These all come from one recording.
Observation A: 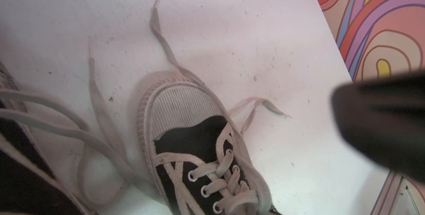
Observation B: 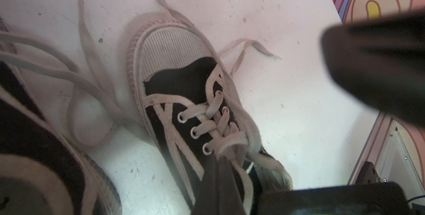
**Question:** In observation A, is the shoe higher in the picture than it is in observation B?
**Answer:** no

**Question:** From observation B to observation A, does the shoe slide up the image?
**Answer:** no

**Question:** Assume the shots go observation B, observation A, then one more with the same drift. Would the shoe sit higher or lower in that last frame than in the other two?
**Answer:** lower

